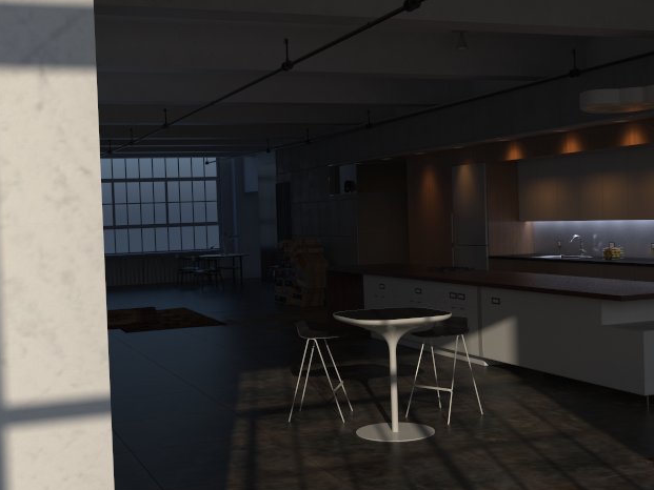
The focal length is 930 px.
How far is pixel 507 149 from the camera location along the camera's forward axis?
1347 cm

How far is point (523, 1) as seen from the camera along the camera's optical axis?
8.81m

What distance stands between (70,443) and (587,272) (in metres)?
10.9

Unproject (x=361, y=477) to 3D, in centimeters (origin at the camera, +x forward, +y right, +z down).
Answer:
(614, 23, 154)

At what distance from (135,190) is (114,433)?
63.5 feet

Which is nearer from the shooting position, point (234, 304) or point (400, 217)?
point (400, 217)

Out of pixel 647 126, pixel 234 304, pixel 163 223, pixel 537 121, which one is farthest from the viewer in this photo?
pixel 163 223

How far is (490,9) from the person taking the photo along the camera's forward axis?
867cm

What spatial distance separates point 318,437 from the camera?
7.29m

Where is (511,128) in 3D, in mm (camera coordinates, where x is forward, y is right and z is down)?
(12480, 2450, -1550)

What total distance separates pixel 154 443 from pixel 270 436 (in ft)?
2.98

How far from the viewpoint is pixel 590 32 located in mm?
9342

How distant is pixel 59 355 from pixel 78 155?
36 centimetres

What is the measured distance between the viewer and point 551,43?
489 inches

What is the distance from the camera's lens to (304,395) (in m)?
9.01

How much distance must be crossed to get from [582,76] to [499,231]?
11.6 feet

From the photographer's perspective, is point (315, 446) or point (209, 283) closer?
point (315, 446)

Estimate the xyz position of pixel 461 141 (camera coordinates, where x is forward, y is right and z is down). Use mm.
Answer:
(13668, 1964, -1515)

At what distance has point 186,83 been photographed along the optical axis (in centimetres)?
1348

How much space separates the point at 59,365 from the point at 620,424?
6.54 metres

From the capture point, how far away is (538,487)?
5.82 metres

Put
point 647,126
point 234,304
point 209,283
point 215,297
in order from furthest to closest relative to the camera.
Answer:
point 209,283, point 215,297, point 234,304, point 647,126

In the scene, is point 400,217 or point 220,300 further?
point 220,300
